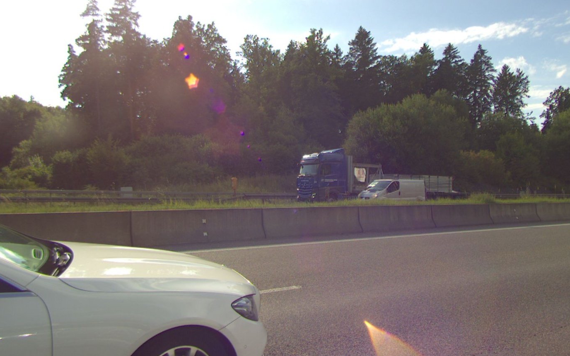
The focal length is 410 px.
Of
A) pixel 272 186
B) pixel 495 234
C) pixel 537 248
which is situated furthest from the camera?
pixel 272 186

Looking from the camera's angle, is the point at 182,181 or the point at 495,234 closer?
the point at 495,234

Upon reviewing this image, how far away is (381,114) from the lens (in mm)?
46462

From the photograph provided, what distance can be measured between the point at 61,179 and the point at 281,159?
82.6ft

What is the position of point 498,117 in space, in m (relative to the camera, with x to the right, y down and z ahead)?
(35.74, -9.69, 69.17)

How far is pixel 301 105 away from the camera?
77527 mm

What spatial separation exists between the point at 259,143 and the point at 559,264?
43.1 m

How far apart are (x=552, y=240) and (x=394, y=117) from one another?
1337 inches

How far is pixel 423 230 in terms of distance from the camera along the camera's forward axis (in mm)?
12852

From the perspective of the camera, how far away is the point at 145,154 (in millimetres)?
43488

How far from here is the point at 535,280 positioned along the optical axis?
648 cm

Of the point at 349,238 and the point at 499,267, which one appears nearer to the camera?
the point at 499,267

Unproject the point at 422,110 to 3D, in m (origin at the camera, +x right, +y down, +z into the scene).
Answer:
(15.69, -7.40, 47.10)

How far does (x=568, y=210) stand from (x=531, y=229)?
8.55 metres

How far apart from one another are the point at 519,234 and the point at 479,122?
63.3 metres

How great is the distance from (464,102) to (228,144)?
2107 inches

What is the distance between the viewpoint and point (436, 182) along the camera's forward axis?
89.5 ft

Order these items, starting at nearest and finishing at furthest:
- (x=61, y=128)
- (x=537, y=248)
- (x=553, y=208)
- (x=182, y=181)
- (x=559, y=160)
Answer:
(x=537, y=248), (x=553, y=208), (x=182, y=181), (x=559, y=160), (x=61, y=128)

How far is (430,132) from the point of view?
45.9m

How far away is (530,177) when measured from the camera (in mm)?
63314

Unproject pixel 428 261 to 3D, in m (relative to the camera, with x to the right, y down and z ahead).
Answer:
(2.71, 1.52, 7.71)

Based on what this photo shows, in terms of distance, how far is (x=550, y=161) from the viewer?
221 feet

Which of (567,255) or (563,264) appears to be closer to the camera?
(563,264)
